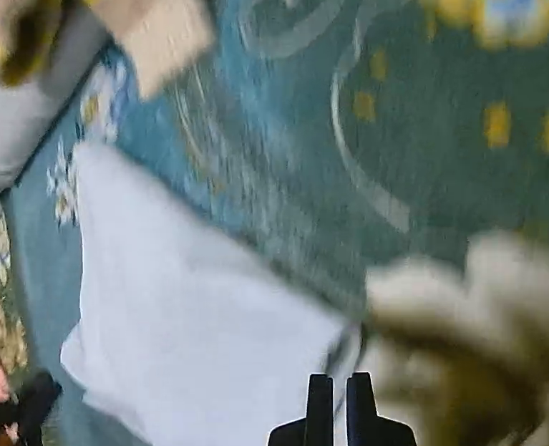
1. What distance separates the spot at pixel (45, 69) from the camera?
321 mm
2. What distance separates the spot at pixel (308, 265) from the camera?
209 mm
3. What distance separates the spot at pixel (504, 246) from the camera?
147 mm
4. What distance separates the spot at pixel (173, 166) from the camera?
270 mm
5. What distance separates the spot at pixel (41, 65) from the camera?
310 mm
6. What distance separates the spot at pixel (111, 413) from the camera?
376 mm
